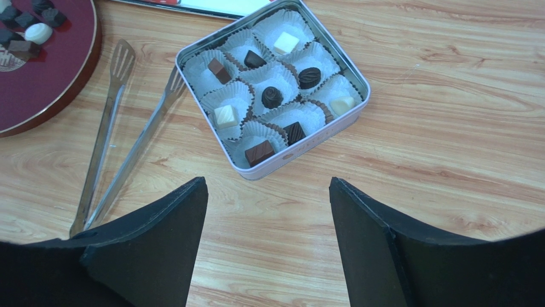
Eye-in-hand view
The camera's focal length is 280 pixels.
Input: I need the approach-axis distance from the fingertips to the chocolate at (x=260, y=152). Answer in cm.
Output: About 13.1 cm.
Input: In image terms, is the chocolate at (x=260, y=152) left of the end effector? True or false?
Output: True.
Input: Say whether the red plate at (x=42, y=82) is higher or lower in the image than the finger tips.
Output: Higher.
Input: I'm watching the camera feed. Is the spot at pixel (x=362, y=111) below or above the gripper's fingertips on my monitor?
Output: Above.
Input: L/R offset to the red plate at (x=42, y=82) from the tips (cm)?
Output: Left: 33.9 cm.
